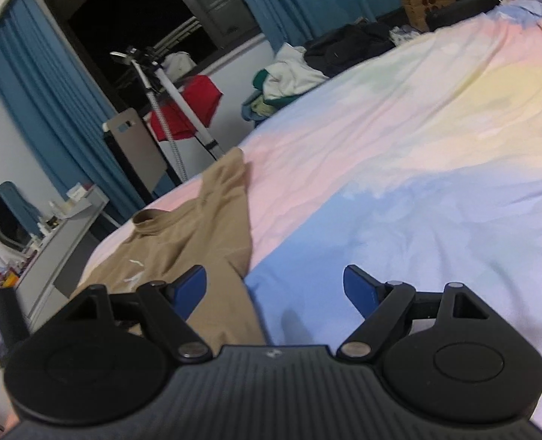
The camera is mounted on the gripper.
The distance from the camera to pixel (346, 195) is 0.293 meters.
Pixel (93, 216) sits 1.534 meters from the camera.
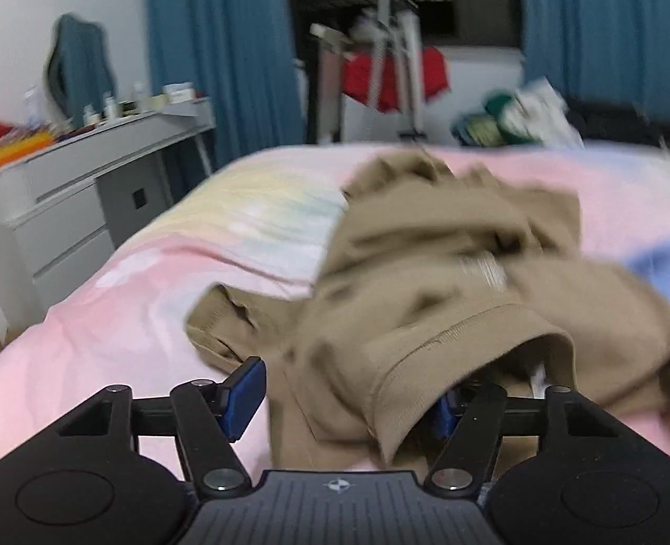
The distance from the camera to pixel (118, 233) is 1.648 meters.
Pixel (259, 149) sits 1.827 meters from the camera.
